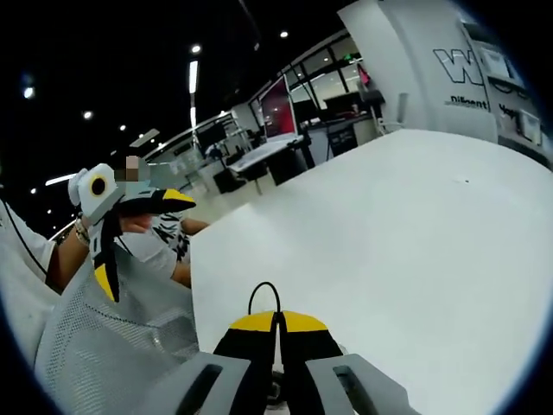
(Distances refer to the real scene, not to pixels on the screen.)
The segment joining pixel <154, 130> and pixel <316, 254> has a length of 178.4 inches.
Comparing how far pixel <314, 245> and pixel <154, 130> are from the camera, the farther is pixel <154, 130>.
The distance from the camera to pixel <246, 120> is 173.1 inches.
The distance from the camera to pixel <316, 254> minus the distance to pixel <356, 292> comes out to 3.1 inches.
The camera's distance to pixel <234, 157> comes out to 31.0 inches.
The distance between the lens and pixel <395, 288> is 6.5 inches.
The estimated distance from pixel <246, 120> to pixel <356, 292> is 201.8 inches.
